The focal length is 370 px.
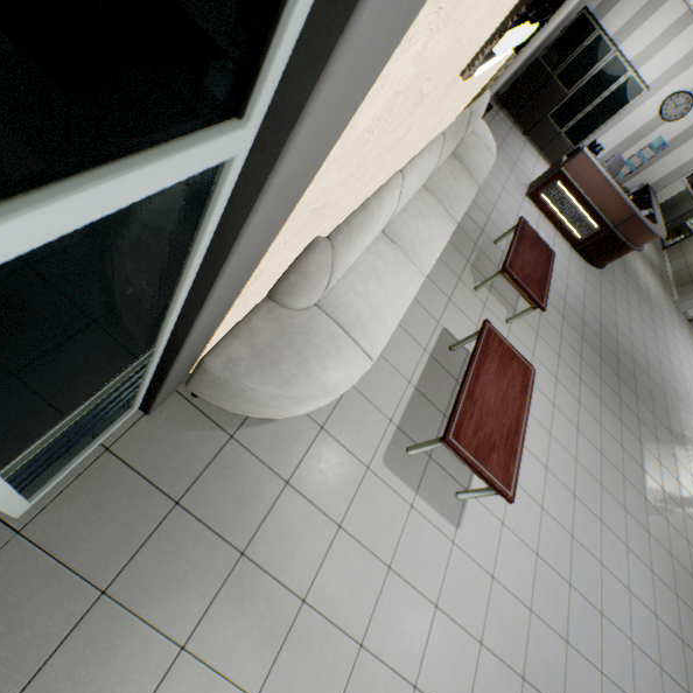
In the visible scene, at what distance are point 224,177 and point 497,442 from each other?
302 centimetres

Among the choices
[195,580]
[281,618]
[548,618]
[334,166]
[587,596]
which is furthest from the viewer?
[587,596]

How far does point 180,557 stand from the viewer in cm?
209

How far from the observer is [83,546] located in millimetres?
1887

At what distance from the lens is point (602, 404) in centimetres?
571

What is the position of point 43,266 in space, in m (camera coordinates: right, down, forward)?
(-0.47, -0.13, 0.58)

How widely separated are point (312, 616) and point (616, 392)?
6089 mm

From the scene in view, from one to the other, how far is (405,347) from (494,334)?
91cm

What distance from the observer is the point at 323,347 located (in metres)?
2.41

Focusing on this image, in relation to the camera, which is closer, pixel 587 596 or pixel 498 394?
pixel 498 394

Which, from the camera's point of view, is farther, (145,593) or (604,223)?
(604,223)

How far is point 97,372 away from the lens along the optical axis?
3.93 ft

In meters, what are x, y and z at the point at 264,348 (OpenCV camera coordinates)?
(-0.48, 0.01, 2.18)

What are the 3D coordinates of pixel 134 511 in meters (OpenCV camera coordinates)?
(-1.17, 0.91, 2.06)

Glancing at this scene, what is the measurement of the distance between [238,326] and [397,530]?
6.53ft

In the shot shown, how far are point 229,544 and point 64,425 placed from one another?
4.38 ft

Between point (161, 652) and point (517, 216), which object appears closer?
point (161, 652)

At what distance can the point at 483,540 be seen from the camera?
3.33m

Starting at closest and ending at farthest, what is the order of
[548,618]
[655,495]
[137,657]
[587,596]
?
[137,657] < [548,618] < [587,596] < [655,495]

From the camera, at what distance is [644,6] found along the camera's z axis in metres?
7.62

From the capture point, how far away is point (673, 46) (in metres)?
7.78

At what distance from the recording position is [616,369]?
656 cm

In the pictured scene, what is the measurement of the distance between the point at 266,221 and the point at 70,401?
869 mm
